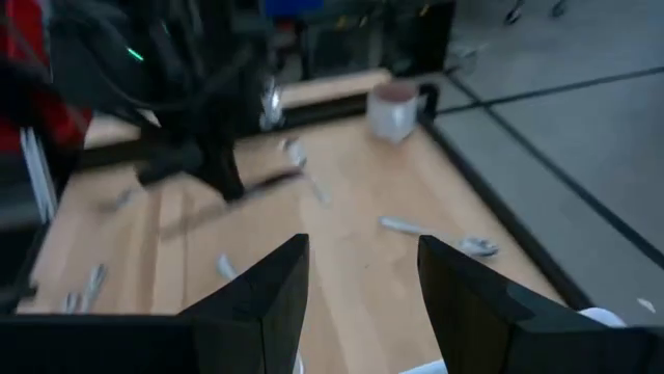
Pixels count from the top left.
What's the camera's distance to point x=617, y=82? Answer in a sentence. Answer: Looking through the camera, point x=617, y=82 is about 248 centimeters away.
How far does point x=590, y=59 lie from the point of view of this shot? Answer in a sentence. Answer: Measured from the camera, point x=590, y=59 is 274 centimeters away.
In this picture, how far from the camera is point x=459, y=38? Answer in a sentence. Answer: Measured from the camera, point x=459, y=38 is 315 centimeters away.
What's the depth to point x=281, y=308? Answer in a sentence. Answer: Looking through the camera, point x=281, y=308 is about 7 centimeters away.
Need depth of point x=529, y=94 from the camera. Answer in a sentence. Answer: The camera's distance to point x=529, y=94 comes out to 242 centimeters.
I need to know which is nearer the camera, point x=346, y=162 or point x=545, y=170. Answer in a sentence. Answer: Measured from the camera, the closer of point x=346, y=162 and point x=545, y=170 is point x=346, y=162.
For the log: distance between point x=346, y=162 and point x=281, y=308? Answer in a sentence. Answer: The real-world distance between point x=346, y=162 and point x=281, y=308 is approximately 60 centimeters.
